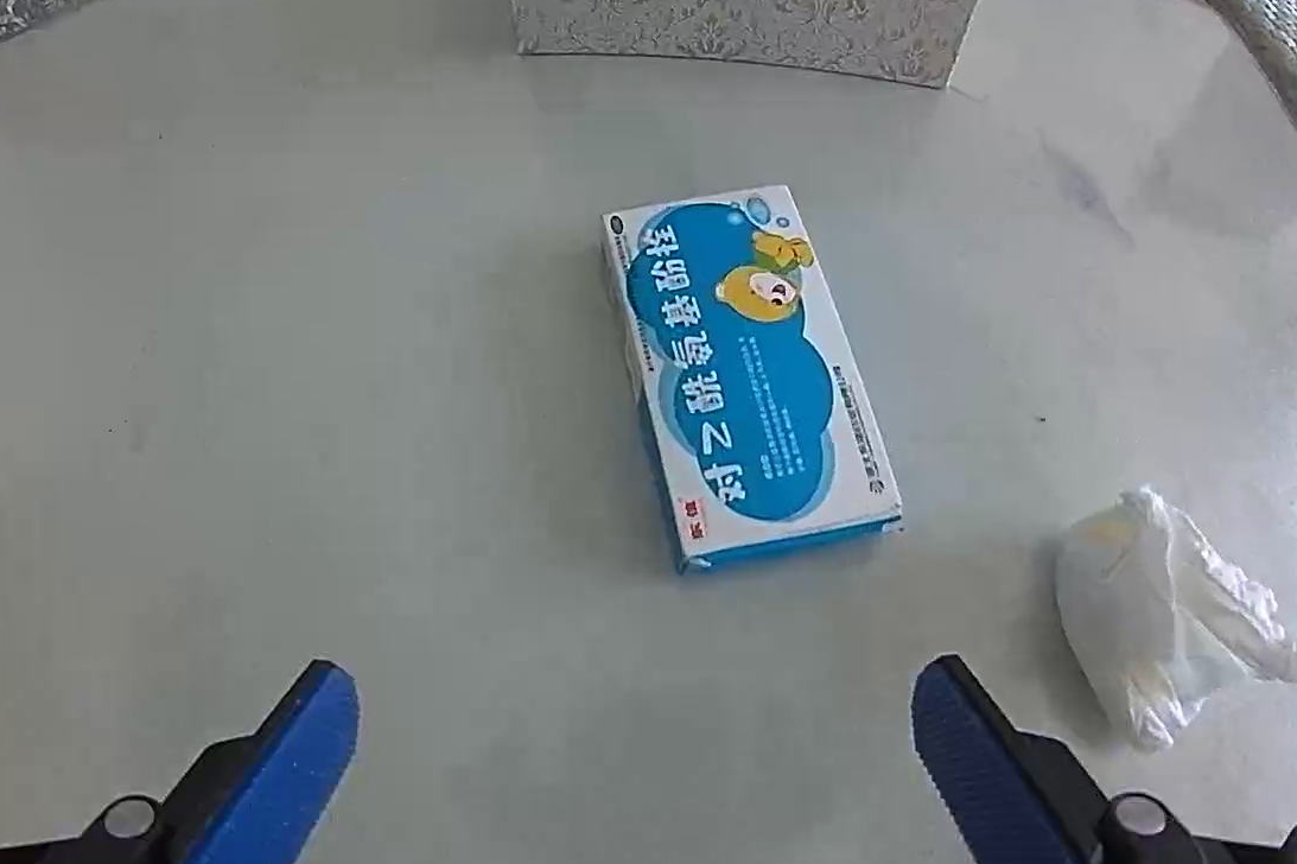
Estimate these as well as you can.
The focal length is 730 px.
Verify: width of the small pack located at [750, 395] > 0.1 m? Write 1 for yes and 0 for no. 0
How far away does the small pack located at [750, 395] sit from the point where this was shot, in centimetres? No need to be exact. 19 cm.
